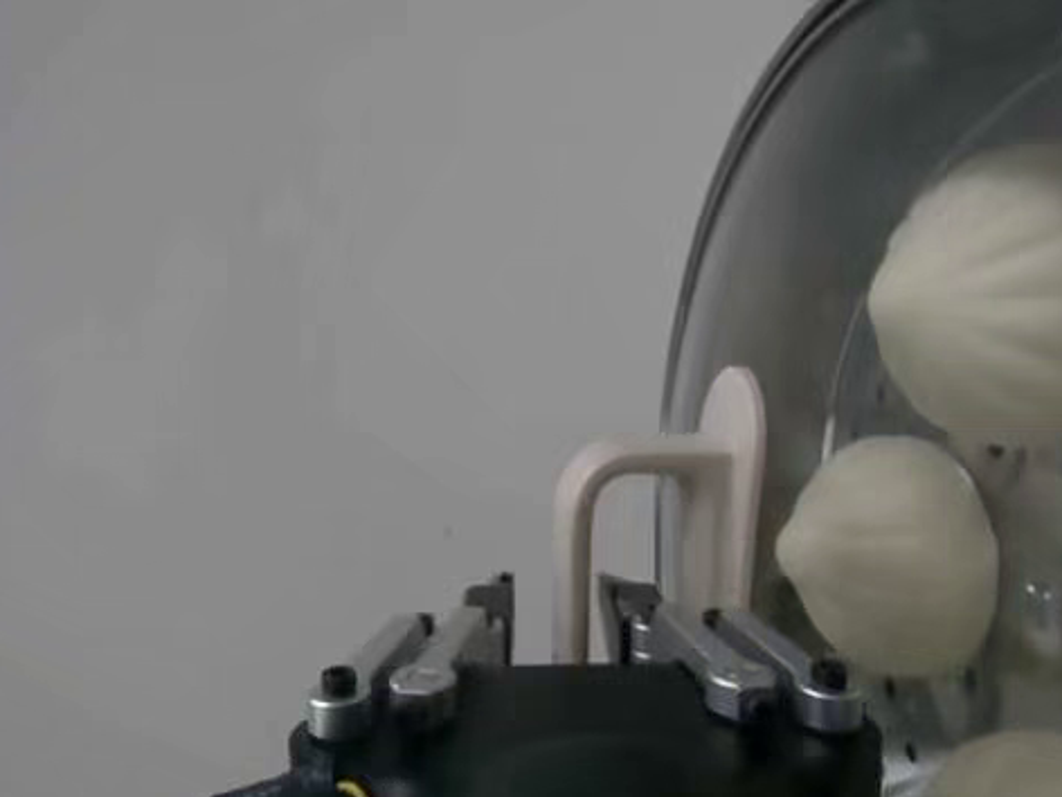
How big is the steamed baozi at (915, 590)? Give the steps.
Actual size ≈ 7.4 cm
Opposite edges: (835, 456), (959, 665)
Size in pixels = √((959 − 835)² + (665 − 456)²) = 243 px
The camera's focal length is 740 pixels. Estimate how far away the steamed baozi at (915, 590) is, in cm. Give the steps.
Distance = focal length × actual size / size in pixels = 740 × 7.4 / 243 = 22.5 cm
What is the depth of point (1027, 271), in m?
0.171
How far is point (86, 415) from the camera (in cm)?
52.3
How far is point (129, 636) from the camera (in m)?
0.542
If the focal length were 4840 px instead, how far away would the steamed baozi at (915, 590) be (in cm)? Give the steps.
Distance = focal length × actual size / size in pixels = 4840 × 7.4 / 243 = 147.4 cm
